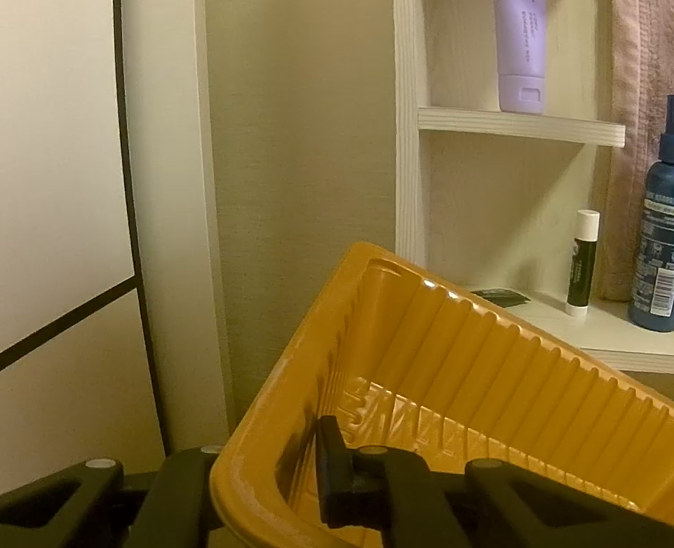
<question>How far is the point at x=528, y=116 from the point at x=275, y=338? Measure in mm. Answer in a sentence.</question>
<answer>The 3D distance between the point at x=528, y=116 and the point at x=275, y=338 comes to 272mm.</answer>
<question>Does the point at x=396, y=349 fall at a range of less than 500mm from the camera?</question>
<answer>Yep</answer>
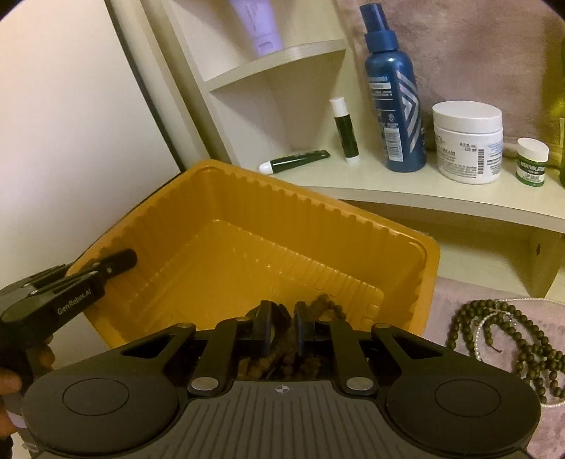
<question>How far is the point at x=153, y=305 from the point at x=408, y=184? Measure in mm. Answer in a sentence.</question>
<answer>The 3D distance between the point at x=153, y=305 and the point at x=408, y=184 comes to 261mm.</answer>
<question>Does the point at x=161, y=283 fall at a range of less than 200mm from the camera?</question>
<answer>Nope</answer>
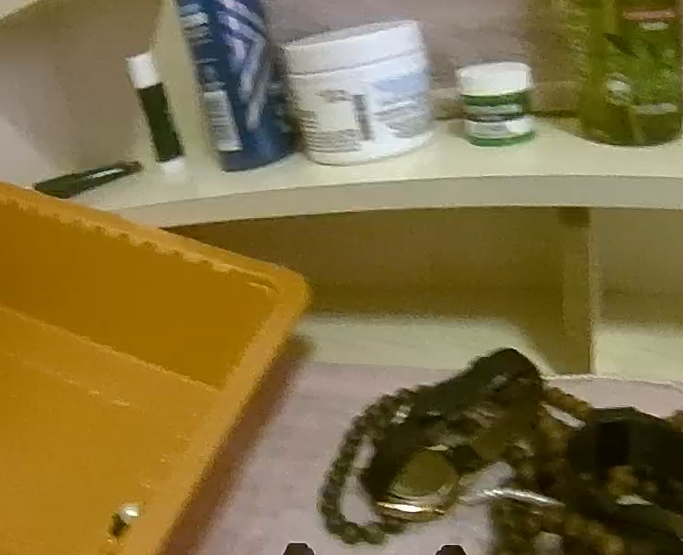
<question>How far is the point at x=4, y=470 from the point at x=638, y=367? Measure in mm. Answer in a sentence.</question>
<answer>The 3D distance between the point at x=4, y=470 and the point at x=638, y=367 comes to 295mm.</answer>
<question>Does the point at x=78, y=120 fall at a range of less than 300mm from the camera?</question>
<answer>Nope</answer>
